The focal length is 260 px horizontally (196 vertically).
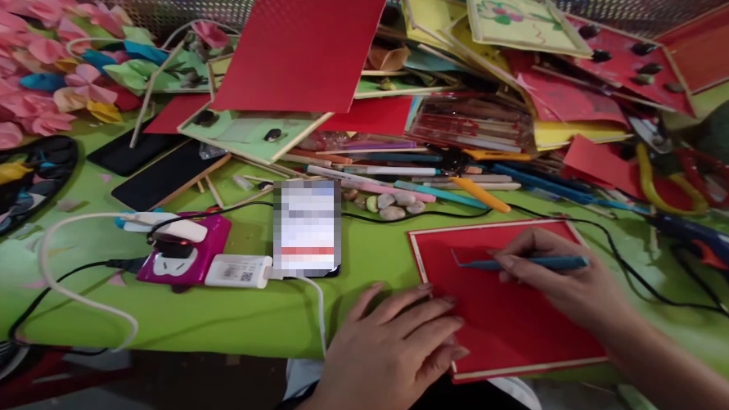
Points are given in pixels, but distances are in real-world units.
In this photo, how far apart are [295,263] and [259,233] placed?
6.9 centimetres

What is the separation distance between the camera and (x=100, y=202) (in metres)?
0.316

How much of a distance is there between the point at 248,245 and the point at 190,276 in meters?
0.067

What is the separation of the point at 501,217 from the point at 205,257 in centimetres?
34.2

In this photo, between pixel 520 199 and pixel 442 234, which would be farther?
pixel 520 199

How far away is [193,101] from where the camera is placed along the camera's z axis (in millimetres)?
397

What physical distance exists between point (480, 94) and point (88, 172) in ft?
1.831

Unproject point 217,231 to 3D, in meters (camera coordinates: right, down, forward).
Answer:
(-0.160, 0.037, 0.275)

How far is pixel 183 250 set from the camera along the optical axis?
24.6 centimetres

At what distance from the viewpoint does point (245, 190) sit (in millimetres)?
330

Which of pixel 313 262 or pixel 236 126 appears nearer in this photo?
pixel 313 262

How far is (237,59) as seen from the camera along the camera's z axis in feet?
1.059

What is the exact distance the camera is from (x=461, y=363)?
0.246 meters

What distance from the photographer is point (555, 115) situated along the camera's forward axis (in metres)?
0.294

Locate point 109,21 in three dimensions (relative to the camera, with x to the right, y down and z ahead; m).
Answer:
(-0.402, -0.382, 0.380)

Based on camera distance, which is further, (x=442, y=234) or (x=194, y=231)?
(x=442, y=234)

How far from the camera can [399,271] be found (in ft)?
0.940

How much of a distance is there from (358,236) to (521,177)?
23.2 cm

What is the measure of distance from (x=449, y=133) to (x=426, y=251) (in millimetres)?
213

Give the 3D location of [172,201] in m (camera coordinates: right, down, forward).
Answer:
(-0.241, -0.006, 0.314)

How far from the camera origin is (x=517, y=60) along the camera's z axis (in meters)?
0.312
